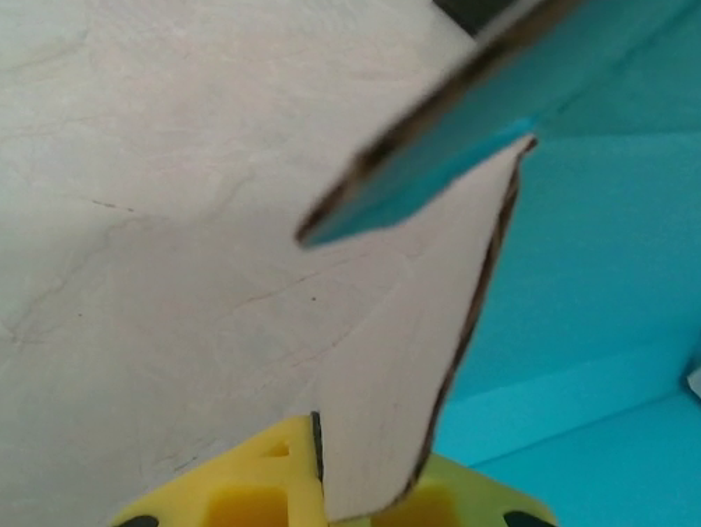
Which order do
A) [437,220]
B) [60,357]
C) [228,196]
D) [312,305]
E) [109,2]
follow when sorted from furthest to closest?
[109,2] > [437,220] > [228,196] > [312,305] > [60,357]

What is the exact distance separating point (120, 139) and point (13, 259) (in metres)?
0.081

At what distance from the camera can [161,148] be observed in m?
0.253

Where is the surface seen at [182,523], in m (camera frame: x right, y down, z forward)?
(-0.019, 0.029, 0.061)

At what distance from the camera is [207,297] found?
207mm

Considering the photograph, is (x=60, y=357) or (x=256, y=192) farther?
(x=256, y=192)

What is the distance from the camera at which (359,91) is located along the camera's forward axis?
1.077ft

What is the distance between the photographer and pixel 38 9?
0.301 metres

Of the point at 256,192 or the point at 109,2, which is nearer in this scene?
the point at 256,192

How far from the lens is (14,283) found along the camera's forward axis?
0.621 feet

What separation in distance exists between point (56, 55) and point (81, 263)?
14.5 cm

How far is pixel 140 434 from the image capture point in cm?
16.8

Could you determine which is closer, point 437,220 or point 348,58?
point 437,220

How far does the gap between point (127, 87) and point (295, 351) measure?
172mm

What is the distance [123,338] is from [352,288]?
0.091m

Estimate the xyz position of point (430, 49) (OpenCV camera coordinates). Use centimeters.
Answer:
(5.7, -15.2, 38.8)

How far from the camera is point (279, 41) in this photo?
34.4 cm

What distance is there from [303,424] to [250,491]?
19 mm

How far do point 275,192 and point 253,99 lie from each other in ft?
0.238

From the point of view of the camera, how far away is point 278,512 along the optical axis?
0.226 ft

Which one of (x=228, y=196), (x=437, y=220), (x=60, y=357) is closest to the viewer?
(x=60, y=357)

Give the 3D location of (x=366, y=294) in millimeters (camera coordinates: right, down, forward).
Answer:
(6, 13, 228)

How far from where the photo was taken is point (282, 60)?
32.9 cm
